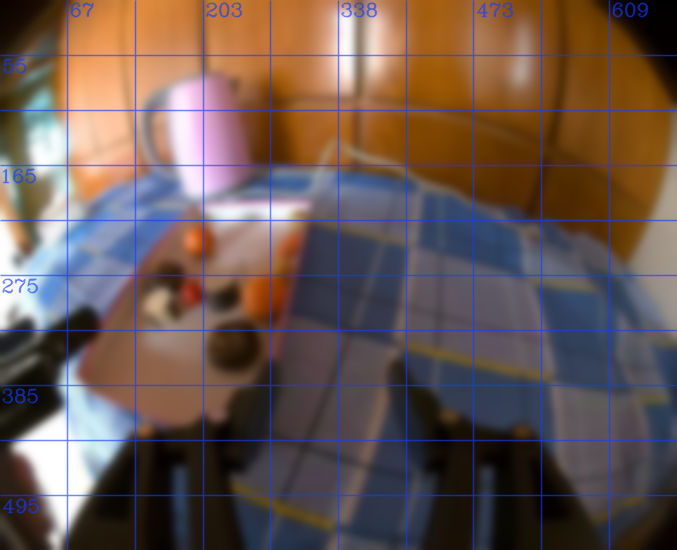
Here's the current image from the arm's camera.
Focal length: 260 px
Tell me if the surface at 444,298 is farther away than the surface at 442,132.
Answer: no
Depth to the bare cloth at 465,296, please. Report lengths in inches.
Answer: I'd say 10.2 in.
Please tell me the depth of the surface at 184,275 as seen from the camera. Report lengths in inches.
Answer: I'd say 10.5 in.
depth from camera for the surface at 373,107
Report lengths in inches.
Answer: About 15.7 in from the camera.
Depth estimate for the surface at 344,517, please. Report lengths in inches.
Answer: Roughly 4.6 in.
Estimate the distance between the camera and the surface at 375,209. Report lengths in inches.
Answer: It's roughly 14.9 in from the lens.
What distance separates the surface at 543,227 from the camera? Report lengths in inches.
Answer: Approximately 15.1 in.
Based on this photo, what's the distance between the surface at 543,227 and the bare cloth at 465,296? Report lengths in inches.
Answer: 13.1 in
